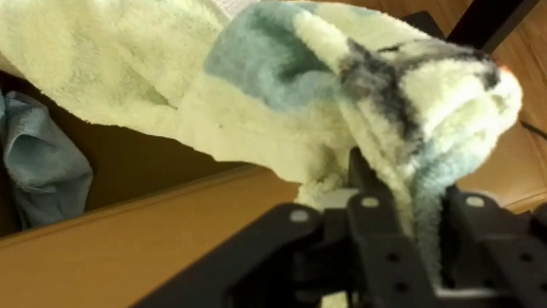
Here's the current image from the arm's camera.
[request] The crumpled blue cloth @ 45,160 is how far from the camera? Tell me briefly.
[reply] Depth: 618 mm.
[request] Say how far the surface at 341,183 is from the crumpled blue cloth @ 45,160. Answer in a sentence.
[reply] I get 542 mm.
[request] How far away does the surface at 301,223 sit from the point where this was shot? Tell me briefly.
[reply] Roughly 119 mm.
